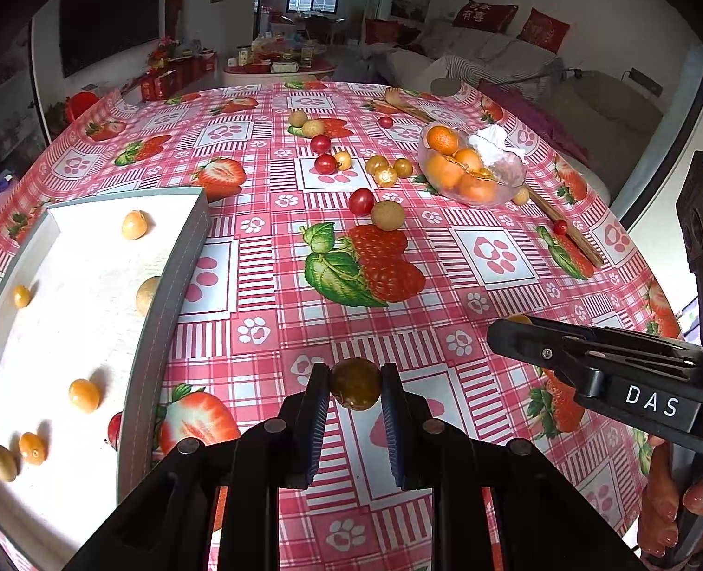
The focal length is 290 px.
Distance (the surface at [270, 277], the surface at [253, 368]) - 6.5 cm
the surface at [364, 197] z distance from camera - 22.4 cm
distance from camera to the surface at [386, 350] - 16.8 cm
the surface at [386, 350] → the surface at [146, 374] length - 13.7 cm
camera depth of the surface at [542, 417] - 15.0 cm
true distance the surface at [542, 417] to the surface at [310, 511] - 16.0 cm
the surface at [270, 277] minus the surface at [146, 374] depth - 7.5 cm
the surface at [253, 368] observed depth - 15.0 cm
